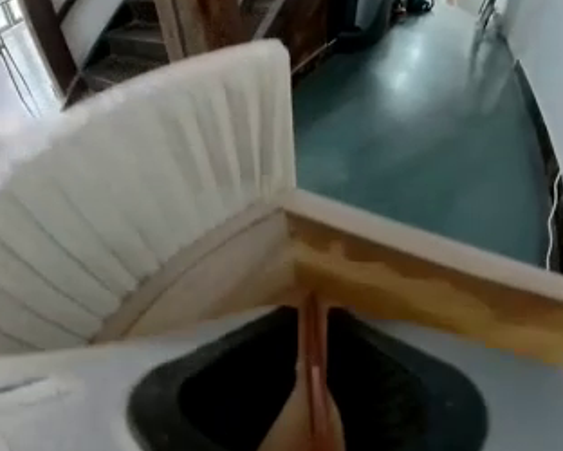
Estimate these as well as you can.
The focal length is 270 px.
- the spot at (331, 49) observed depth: 1559 mm
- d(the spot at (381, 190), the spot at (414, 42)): 1750 mm
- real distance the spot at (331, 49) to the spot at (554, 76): 1409 mm
